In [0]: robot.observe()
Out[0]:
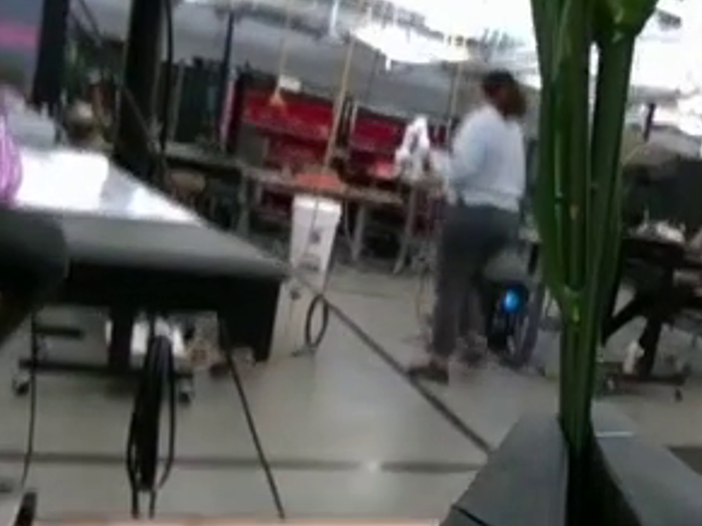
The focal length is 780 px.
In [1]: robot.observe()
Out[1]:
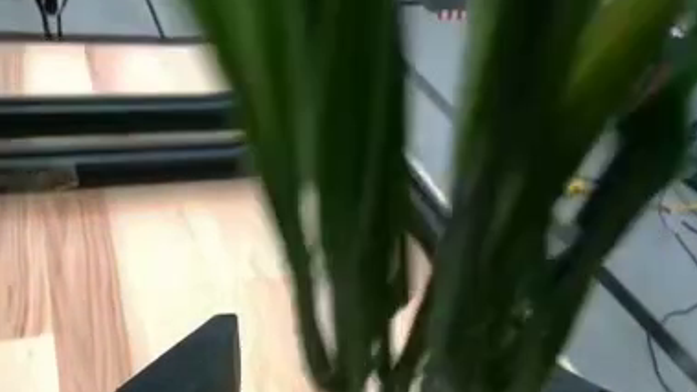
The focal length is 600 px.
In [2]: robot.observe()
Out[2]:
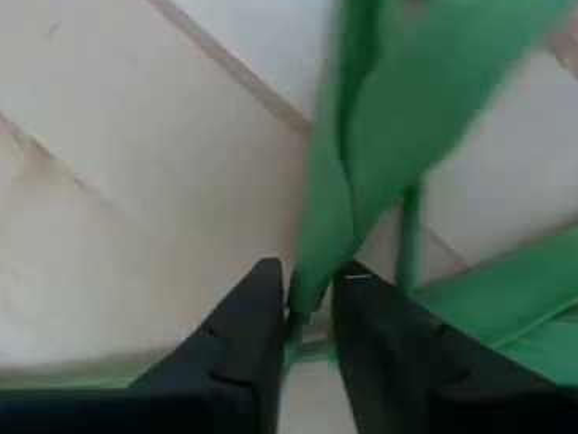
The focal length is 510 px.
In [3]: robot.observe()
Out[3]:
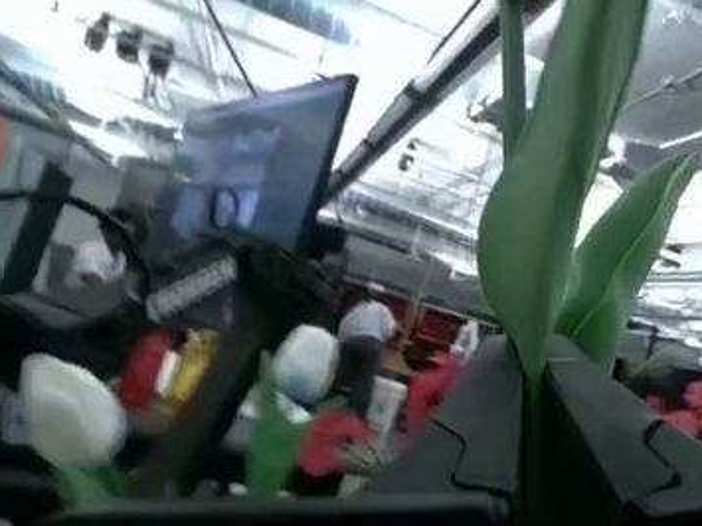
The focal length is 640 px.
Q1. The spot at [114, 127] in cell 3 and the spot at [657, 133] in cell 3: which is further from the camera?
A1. spot at [114, 127] in cell 3

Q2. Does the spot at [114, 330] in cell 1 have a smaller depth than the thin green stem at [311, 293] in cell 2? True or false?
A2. false

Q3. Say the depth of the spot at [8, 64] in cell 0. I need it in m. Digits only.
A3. 0.7

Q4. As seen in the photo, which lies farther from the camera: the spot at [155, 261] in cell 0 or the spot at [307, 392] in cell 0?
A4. spot at [307, 392] in cell 0

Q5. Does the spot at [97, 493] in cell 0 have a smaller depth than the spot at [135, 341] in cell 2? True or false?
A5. false

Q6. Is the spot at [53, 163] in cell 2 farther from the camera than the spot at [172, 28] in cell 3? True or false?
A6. false

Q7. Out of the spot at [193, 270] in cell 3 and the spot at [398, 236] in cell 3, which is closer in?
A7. spot at [193, 270] in cell 3

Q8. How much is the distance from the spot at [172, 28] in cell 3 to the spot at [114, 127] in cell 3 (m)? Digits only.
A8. 0.9

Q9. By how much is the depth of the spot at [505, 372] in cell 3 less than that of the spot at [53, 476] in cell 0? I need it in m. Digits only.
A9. 2.4

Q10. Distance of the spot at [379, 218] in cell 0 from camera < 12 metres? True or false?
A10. true

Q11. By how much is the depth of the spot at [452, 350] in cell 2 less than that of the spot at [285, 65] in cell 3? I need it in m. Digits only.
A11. 4.7

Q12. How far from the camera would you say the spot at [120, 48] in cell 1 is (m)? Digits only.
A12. 0.5

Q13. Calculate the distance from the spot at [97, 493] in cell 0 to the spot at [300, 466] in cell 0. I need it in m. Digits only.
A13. 0.7

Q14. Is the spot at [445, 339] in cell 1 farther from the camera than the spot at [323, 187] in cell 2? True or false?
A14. false

